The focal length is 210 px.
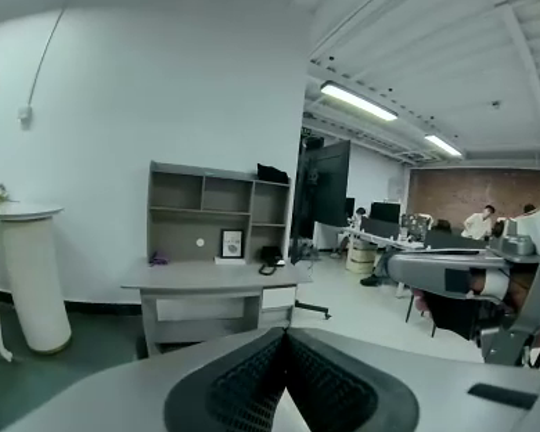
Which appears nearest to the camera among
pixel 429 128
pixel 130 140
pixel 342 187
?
pixel 130 140

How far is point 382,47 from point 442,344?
3.060m

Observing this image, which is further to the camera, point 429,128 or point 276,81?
point 429,128

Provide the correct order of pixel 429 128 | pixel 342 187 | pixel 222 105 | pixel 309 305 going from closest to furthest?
pixel 222 105
pixel 342 187
pixel 309 305
pixel 429 128

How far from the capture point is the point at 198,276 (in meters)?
1.087

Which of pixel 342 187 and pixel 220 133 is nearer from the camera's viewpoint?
pixel 220 133

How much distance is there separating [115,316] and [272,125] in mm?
1722

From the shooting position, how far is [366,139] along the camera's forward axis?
163.34 inches

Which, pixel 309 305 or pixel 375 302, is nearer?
pixel 309 305

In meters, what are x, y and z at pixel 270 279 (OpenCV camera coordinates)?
(0.001, 0.357, 1.148)

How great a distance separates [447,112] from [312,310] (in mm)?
3633

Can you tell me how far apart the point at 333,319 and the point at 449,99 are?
3.353 m

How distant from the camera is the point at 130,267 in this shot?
107.1 cm

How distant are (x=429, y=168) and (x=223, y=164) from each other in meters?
5.552

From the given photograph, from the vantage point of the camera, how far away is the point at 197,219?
1.332m

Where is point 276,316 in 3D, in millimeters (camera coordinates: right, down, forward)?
(31, 611, 1188)

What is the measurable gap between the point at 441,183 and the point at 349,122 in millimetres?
3145

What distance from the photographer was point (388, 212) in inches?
112.70

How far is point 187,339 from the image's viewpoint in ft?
3.708

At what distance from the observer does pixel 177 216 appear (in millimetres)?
1286

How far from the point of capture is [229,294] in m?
1.037

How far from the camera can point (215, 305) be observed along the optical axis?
4.516ft

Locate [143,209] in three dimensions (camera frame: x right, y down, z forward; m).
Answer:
(-0.793, -0.044, 1.217)
